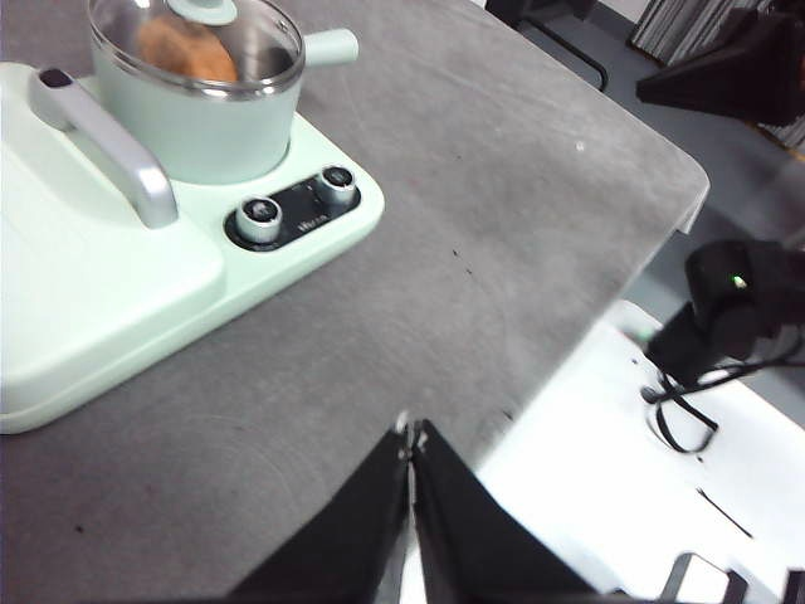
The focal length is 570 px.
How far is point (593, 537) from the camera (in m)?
0.445
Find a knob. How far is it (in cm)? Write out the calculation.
Pixel: (258, 217)
Opposite edges: (235, 220), (281, 220)
Apparent size = 281 - 235 = 46 px
Actual size: about 3.4 cm
Distance = focal length * actual size / apparent size = 570 * 3.4 / 46 = 42.1 cm
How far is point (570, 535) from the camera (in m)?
0.441
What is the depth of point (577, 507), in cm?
45.7
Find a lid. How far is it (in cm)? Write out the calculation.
Pixel: (222, 49)
Opposite edges: (101, 49), (303, 49)
Apparent size = 303 - 101 = 202 px
Actual size: about 14.5 cm
Distance = focal length * actual size / apparent size = 570 * 14.5 / 202 = 40.9 cm
